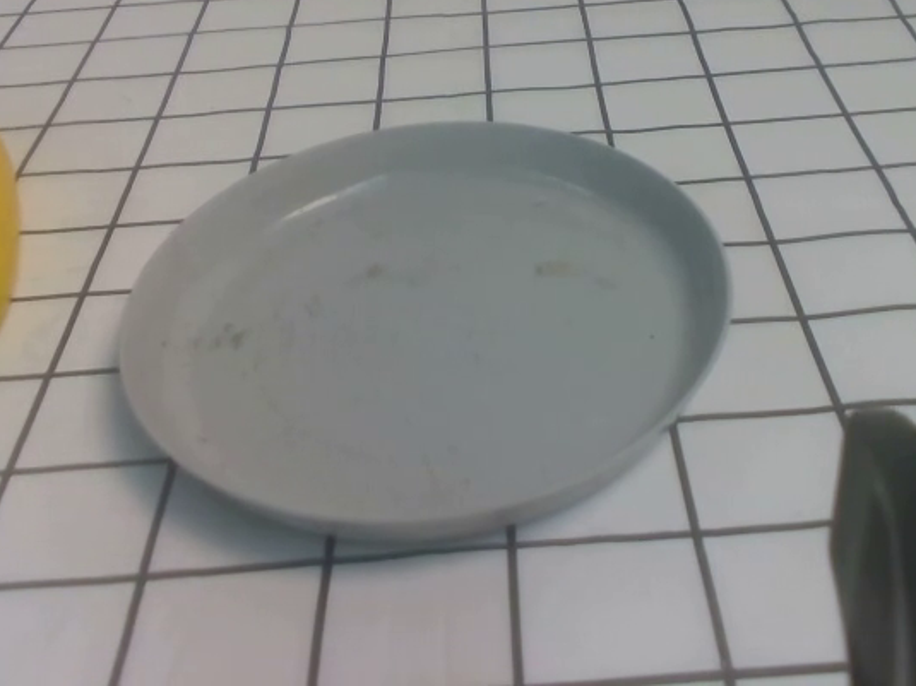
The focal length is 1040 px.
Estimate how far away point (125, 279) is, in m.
0.366
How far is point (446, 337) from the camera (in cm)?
33.1
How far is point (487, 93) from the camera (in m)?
0.454
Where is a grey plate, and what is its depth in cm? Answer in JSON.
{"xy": [427, 317], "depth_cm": 33.9}
